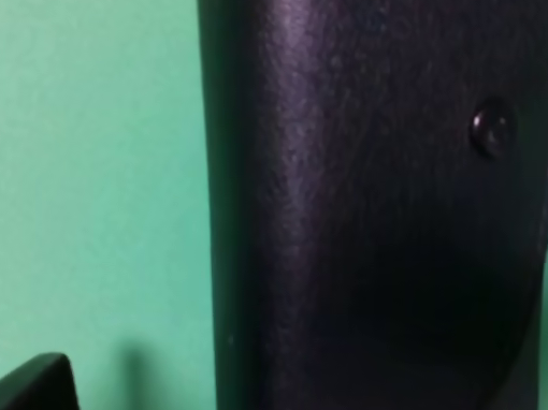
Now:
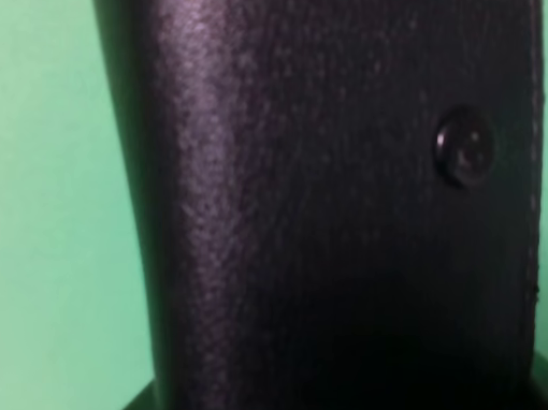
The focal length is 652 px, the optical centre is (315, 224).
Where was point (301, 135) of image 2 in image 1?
moved
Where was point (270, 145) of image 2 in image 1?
moved
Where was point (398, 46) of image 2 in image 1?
moved
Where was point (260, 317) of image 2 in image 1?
moved
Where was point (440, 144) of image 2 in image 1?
moved
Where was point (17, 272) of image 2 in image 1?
out of view
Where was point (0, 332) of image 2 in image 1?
out of view
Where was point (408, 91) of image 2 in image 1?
moved
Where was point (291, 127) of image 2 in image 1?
moved
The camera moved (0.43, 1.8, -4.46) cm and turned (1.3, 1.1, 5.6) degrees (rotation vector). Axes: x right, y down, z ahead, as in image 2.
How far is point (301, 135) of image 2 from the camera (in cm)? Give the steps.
Same point in image 1: it moved, so can't triangulate
Depth ≈ 6.4 cm
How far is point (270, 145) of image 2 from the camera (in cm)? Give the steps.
Same point in image 1: it moved, so can't triangulate
Depth ≈ 6.3 cm
